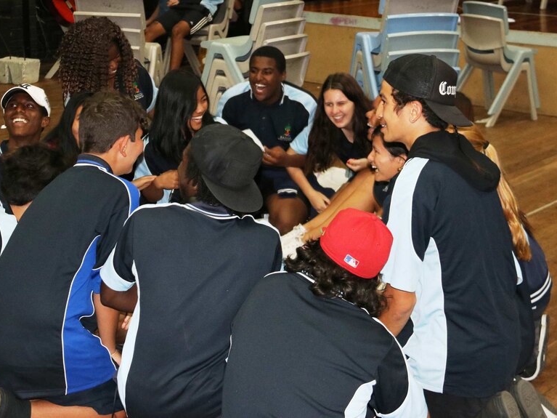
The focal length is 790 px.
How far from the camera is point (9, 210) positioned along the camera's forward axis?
2.46 metres

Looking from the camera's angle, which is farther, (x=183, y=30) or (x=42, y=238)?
(x=183, y=30)

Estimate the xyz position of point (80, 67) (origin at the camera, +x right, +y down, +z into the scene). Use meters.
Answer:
(-0.97, -0.69, 3.85)

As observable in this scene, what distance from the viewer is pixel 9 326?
2172mm

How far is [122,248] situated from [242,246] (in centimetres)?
31

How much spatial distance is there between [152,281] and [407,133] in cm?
81

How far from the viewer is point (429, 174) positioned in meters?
2.04

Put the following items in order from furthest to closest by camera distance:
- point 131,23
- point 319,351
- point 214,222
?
point 131,23 > point 214,222 > point 319,351

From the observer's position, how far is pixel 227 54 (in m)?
5.80

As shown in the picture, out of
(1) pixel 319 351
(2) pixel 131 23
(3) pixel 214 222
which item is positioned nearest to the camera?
(1) pixel 319 351

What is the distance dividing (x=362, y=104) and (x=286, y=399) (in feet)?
7.55

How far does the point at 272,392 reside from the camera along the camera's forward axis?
1722mm

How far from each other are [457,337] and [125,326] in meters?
1.14

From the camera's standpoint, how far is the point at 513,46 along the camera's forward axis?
6909 mm

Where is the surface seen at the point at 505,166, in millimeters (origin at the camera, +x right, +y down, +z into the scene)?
(1621, -301, 5635)

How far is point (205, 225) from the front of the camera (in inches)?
78.7

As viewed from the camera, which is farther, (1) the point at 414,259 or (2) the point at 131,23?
(2) the point at 131,23

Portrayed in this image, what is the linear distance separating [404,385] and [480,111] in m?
5.86

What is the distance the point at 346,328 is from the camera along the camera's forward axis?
1.73m

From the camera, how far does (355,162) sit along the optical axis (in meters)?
3.59

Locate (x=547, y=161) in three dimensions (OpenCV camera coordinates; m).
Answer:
(1.97, -0.35, 5.76)

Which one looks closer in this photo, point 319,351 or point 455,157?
point 319,351

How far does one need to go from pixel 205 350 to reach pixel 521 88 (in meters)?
5.99
